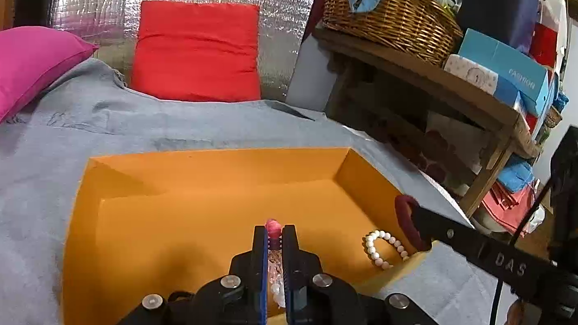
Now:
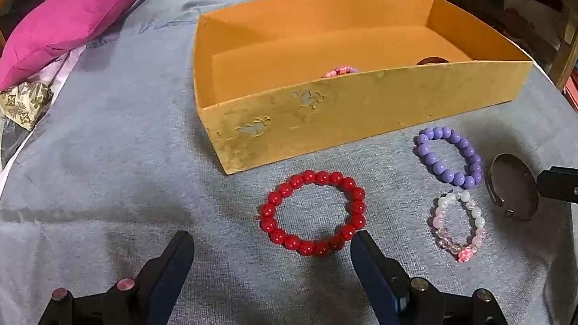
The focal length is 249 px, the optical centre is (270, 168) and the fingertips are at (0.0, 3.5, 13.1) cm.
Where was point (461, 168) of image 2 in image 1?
out of view
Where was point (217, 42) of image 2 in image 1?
[107, 187]
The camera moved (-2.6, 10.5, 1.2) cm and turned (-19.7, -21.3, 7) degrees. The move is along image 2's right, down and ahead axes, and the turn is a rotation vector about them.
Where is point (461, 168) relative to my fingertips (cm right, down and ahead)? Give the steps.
In image 1: out of view, so can't triangulate
Depth: about 15.1 cm
Right of the camera: about 14.8 cm
Down from the camera: about 0.0 cm
Offset = (right, down, depth) - fingertips = (14.8, 0.0, 15.1) - (0.0, 3.5, 13.1) = (14.8, -3.5, 2.0) cm
Would the fingertips close on that exact spot? no
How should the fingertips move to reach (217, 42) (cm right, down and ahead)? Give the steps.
In image 1: (107, 187)
Lens distortion: too large to triangulate
Depth: about 28.1 cm
Right of the camera: about -6.7 cm
Down from the camera: about -15.9 cm
Offset = (right, down, depth) - fingertips = (-6.7, -15.9, 28.1) - (0.0, 3.5, 13.1) = (-6.7, -19.4, 15.0) cm
Would the fingertips close on that exact spot? no
